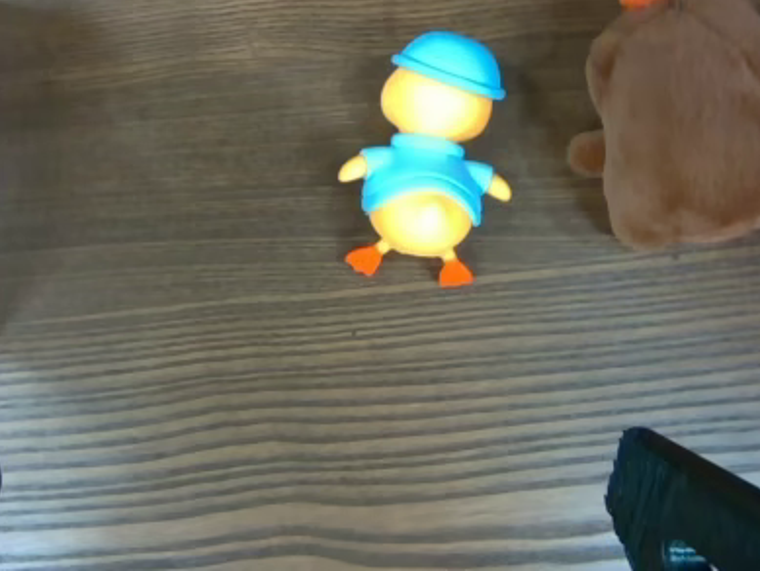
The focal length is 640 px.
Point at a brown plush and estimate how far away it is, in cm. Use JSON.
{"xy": [717, 153], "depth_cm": 24.3}
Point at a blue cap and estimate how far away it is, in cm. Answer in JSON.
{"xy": [444, 53], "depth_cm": 28.0}
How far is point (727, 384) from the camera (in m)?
0.308
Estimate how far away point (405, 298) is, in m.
0.318
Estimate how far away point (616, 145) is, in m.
0.281
